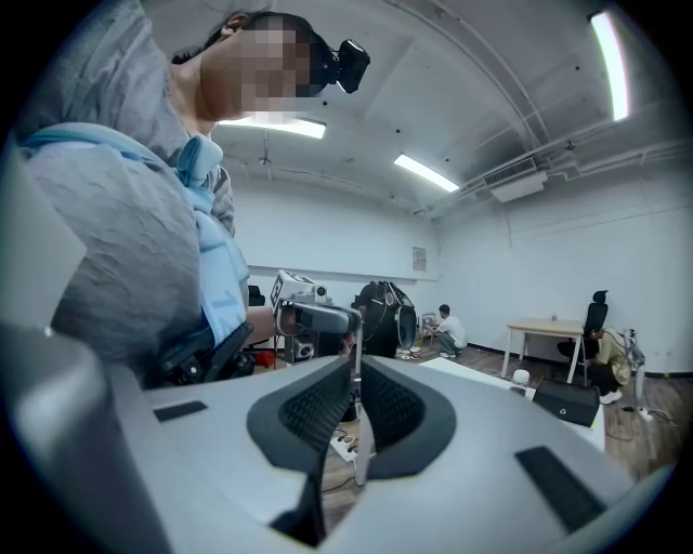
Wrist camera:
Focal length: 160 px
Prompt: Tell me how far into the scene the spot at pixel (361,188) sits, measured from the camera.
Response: about 10.5 ft

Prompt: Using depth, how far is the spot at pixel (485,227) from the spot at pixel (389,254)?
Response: about 7.0 ft

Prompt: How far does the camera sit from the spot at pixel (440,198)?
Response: about 10.3 ft

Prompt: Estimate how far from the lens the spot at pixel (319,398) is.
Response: about 0.2 ft

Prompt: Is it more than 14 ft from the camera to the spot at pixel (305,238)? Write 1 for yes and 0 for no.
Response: 0

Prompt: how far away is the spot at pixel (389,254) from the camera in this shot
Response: about 11.5 ft

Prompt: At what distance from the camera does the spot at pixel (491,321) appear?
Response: about 8.4 ft

